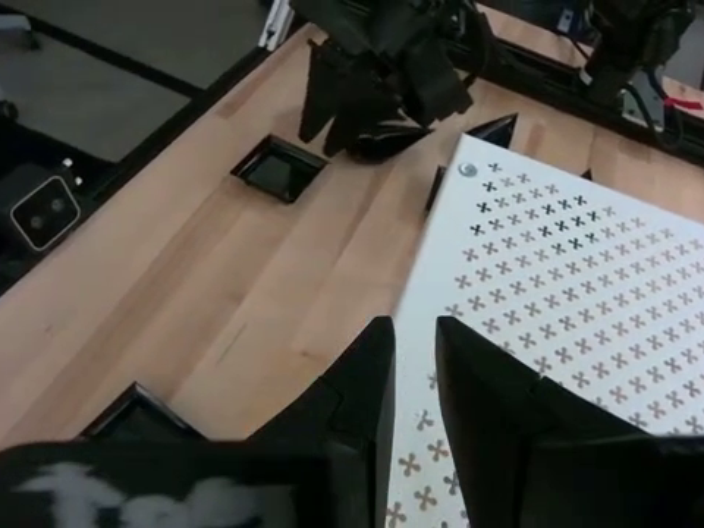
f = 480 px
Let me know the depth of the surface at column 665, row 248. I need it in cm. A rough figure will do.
23 cm
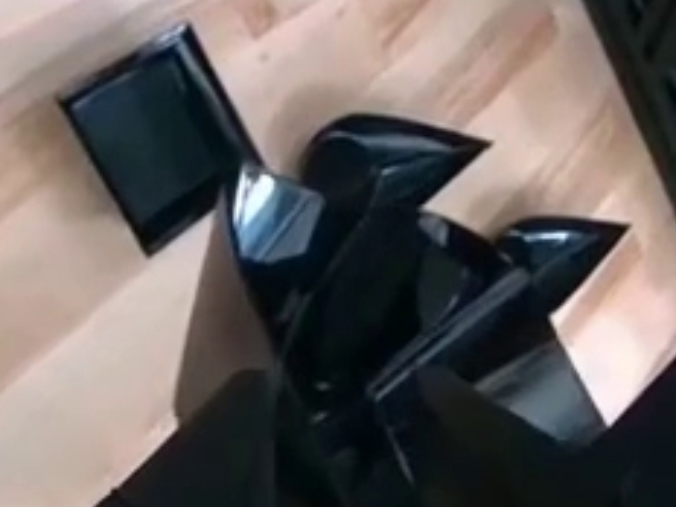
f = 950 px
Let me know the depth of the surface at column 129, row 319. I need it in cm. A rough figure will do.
33 cm
